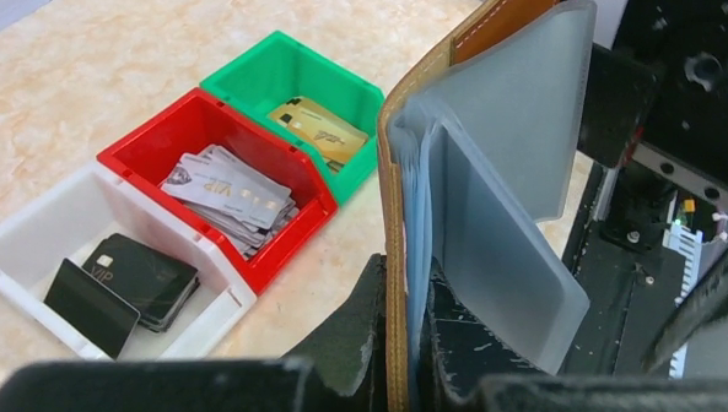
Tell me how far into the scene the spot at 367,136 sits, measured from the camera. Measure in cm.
60.2 centimetres
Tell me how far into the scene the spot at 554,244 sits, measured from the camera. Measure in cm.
57.1 centimetres
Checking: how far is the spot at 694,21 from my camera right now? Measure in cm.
18.3 centimetres
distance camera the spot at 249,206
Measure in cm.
52.1 centimetres
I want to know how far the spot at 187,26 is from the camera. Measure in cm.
70.2 centimetres
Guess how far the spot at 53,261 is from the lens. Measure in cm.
48.3 centimetres
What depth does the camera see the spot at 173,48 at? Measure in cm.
67.5 centimetres
